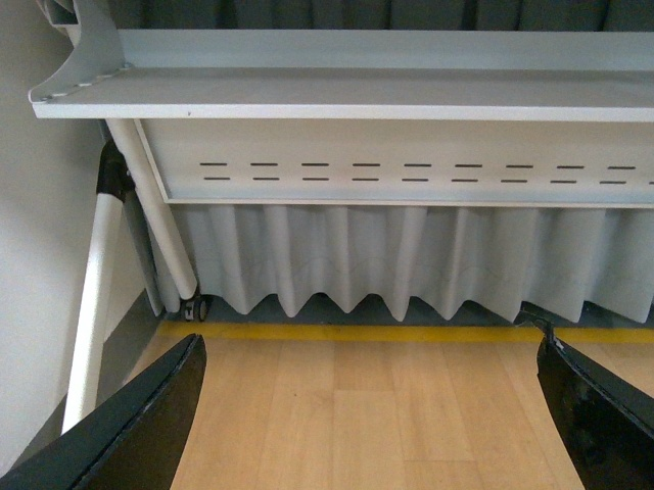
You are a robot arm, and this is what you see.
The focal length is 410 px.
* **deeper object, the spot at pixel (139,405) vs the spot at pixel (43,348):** the spot at pixel (43,348)
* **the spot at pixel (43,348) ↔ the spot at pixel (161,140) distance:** 37.0 cm
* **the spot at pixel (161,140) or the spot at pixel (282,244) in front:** the spot at pixel (161,140)
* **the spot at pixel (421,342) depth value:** 88.3 cm
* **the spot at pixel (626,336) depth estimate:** 86.2 cm
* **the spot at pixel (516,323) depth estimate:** 93.3 cm
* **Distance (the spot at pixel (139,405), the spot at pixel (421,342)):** 86.1 cm
